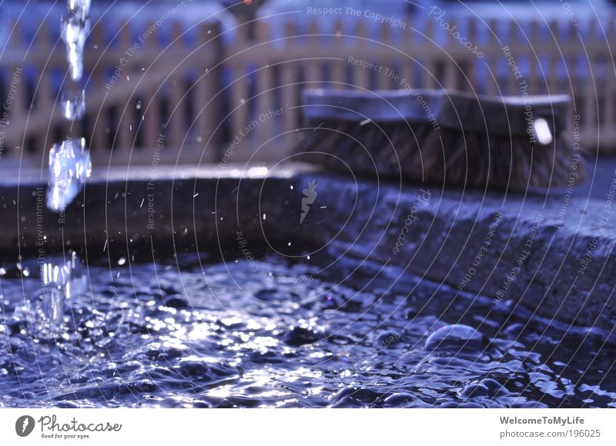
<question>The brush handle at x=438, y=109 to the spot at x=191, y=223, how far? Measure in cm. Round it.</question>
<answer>approx. 22 centimeters</answer>
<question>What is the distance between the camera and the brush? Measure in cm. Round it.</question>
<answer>approx. 88 centimeters</answer>
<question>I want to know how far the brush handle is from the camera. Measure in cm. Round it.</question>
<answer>approx. 87 centimeters</answer>
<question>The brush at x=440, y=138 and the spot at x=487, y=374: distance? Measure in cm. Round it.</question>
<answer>approx. 28 centimeters</answer>
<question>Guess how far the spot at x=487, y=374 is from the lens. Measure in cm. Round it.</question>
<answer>approx. 64 centimeters</answer>
